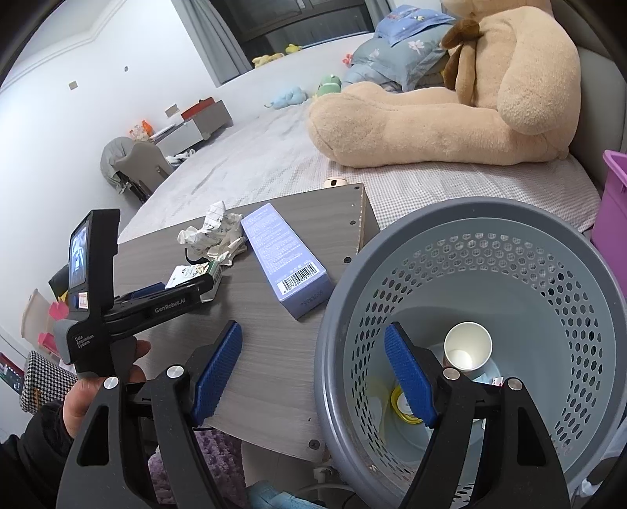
How far is it from the surface at 178,126 over to the grey perforated bin at 509,242 (m)? Just the number.
1.991

What is the depth value of the paper cup at 468,346 (m)? Just the number.
0.266

How long would a straight line from the surface at 509,160 to the paper cup at 468,346 be (m)? Just the number.
0.377

which one closer to camera, the surface at 509,160 or the grey perforated bin at 509,242?
grey perforated bin at 509,242

Check if the surface at 301,402 is closer to camera than the surface at 133,241. Answer yes or no.
yes

Camera-to-surface at 178,126 range (m)? Just the number.
1.392

